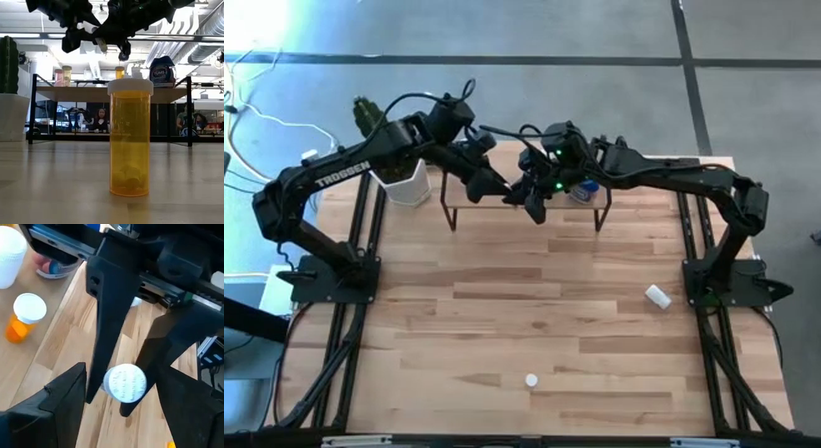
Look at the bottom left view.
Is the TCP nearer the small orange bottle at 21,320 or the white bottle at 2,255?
the small orange bottle
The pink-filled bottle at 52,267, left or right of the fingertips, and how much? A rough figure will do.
left 3 in
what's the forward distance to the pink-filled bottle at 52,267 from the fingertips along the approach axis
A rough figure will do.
6 in
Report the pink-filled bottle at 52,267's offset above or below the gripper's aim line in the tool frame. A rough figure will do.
up 2 in
